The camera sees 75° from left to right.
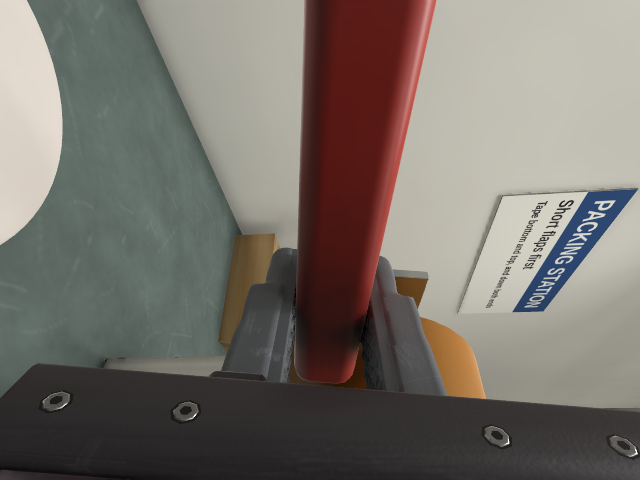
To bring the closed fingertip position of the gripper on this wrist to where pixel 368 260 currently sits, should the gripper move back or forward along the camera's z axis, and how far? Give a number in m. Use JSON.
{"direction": "back", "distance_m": 0.058}

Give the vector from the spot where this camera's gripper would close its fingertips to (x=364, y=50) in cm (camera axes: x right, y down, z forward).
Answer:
(0.4, -4.5, -9.4)

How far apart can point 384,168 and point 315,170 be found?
0.047 ft

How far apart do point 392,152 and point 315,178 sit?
0.055ft

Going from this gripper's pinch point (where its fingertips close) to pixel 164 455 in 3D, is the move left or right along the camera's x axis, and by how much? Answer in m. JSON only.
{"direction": "left", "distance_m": 0.026}

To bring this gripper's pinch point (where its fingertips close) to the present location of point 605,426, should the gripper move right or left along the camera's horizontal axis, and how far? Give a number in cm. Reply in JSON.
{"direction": "right", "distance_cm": 4.5}

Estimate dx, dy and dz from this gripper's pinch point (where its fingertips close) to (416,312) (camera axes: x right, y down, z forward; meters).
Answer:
(0.025, 0.008, -0.040)

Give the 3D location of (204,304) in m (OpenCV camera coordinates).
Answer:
(-0.157, 0.088, 0.567)

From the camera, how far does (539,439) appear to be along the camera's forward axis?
2.67 inches

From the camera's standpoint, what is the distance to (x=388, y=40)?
0.225ft

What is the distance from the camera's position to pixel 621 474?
0.207 feet

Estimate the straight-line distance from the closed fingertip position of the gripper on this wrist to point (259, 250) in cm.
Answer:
54.3

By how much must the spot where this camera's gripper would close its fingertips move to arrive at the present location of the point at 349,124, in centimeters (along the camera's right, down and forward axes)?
(0.2, -3.5, -8.4)

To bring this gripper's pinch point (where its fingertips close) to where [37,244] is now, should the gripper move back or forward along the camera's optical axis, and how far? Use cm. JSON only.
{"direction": "forward", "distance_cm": 11.7}

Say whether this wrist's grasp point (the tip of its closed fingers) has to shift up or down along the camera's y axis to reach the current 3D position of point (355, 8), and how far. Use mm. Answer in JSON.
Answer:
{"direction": "up", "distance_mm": 50}

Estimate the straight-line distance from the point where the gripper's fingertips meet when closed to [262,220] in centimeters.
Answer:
57.6

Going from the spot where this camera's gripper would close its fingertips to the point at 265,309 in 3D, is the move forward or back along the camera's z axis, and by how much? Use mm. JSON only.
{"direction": "back", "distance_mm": 45}

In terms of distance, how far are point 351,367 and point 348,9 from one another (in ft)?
0.368

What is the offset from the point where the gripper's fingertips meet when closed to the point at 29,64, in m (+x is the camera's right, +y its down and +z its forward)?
(-0.160, -0.108, 0.062)

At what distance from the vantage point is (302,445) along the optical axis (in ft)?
0.207
